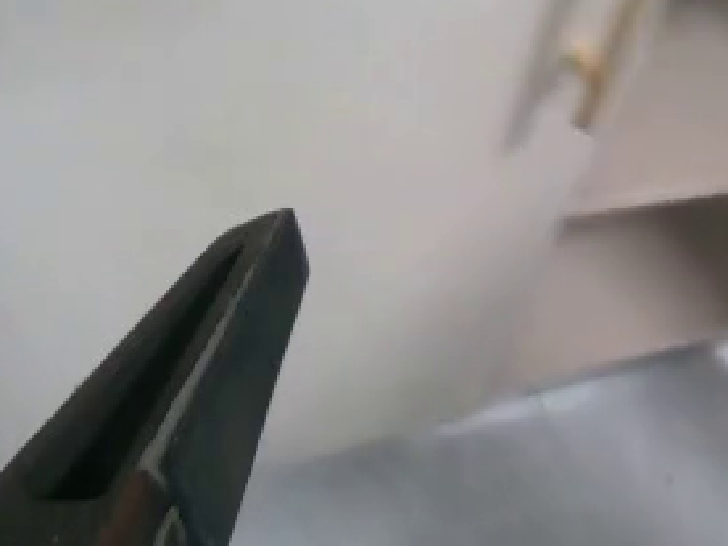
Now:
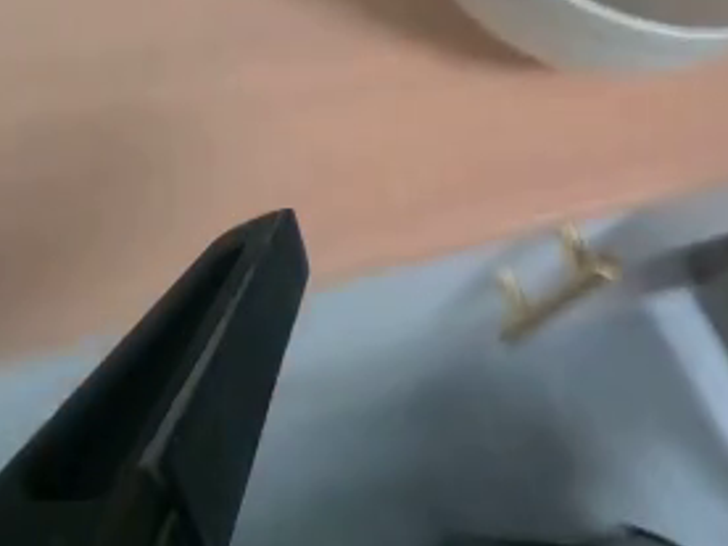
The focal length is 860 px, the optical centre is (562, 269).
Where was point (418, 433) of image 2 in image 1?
[494, 484]
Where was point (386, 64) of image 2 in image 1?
out of view
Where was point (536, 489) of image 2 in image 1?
out of view
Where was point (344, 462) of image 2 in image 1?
[416, 512]
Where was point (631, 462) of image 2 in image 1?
out of view
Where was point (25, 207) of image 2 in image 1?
out of view
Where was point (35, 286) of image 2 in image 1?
out of view
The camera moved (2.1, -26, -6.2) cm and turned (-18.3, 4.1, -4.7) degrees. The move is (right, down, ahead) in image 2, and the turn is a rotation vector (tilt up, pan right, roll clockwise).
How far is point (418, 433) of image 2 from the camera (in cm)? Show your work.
Same point in image 1: (494, 484)
Lens distortion: small
With the camera's turn undone = (494, 484) rotated by (18.3, -4.1, 4.7) degrees = (428, 197)
Disparity in y = 197 − 433 = -236 px
Pixels from centre = 197 − 269 = -72 px
Depth = (focal length × move down − pixels from centre × move ahead) / disparity = (860 × (-26) − (-72) × (-6.2)) / (-236) = (-22360 − 446.4) / (-236) = -22806.4 / (-236) = 96.6 cm
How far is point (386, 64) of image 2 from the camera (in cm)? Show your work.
Same point in image 1: out of view, so can't triangulate
Estimated depth ≈ 23.4 cm
